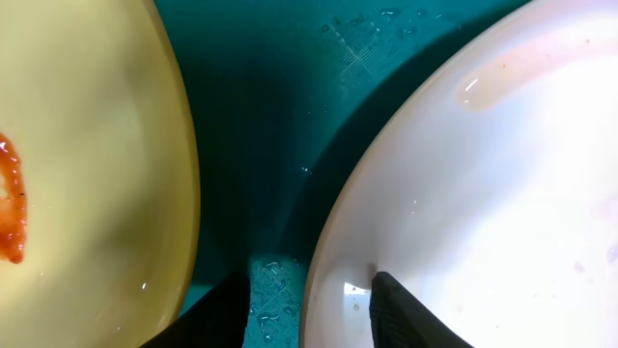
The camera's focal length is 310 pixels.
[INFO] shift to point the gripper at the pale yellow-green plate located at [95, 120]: 2.1 in left; 2.0 in up.
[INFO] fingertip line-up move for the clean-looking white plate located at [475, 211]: 2.1 in right; 0.7 in up.
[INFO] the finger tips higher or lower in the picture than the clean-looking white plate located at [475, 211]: Lower.
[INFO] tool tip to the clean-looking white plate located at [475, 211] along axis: 0.6 in.
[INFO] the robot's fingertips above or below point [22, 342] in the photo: Above.
